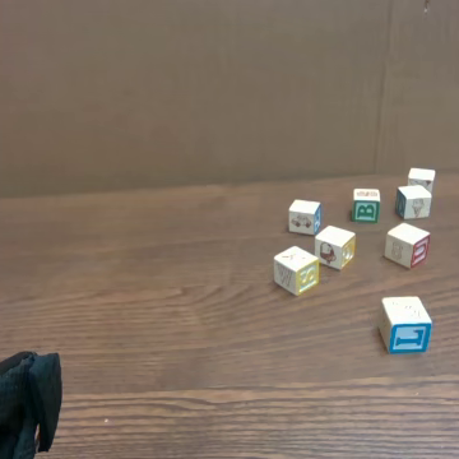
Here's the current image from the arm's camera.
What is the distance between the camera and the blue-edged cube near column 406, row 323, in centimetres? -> The depth is 30.4 centimetres.
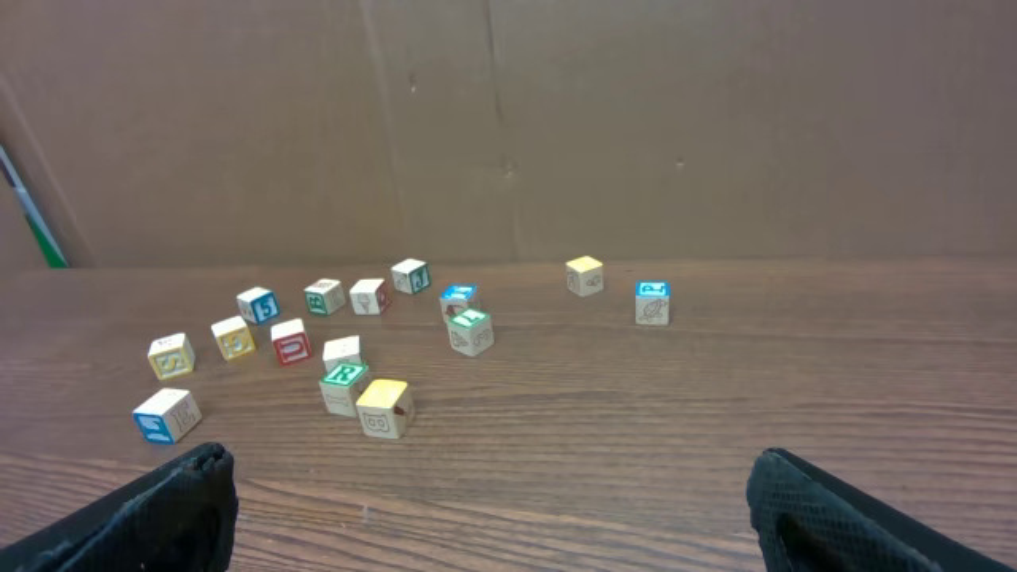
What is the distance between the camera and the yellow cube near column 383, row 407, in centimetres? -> The depth is 37.0 centimetres.
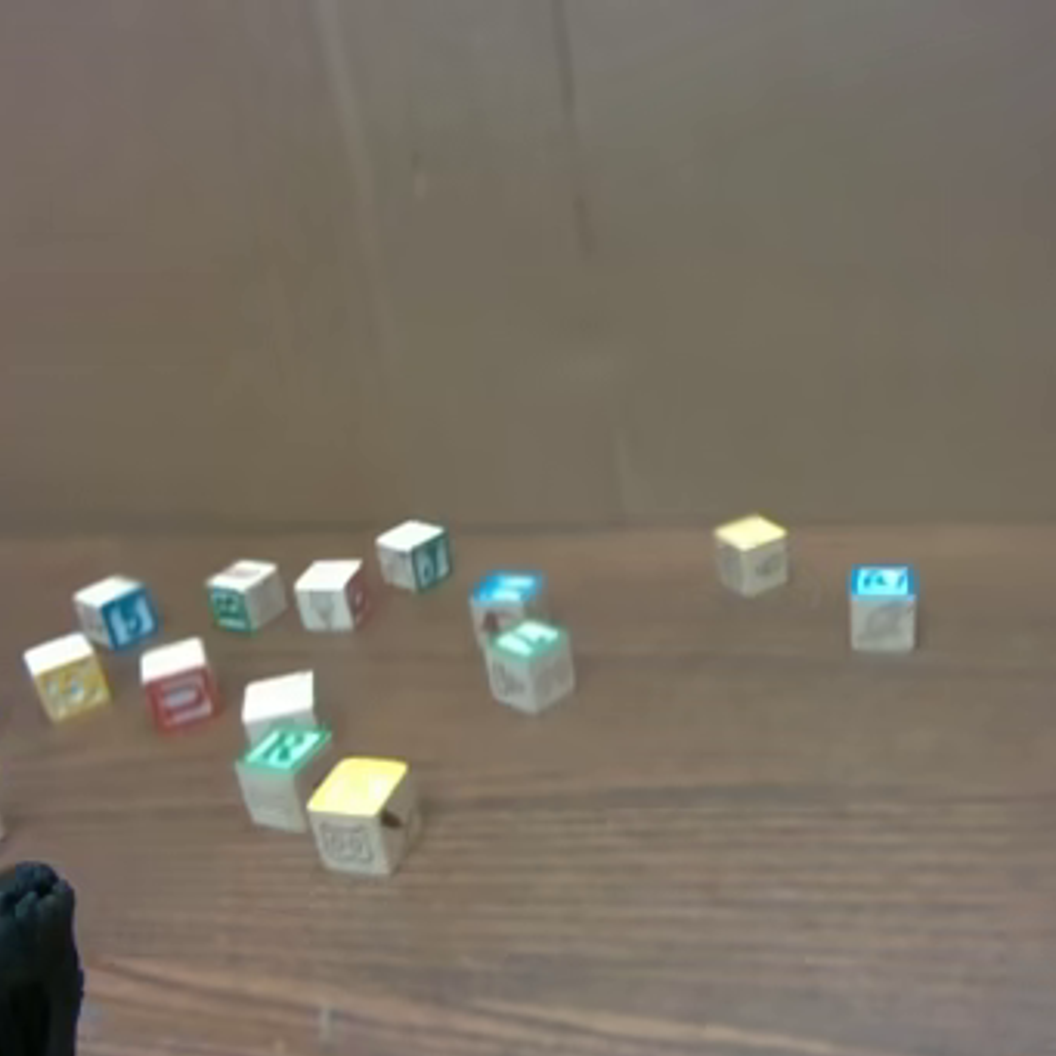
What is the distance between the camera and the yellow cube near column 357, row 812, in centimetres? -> The depth is 37.0 centimetres.
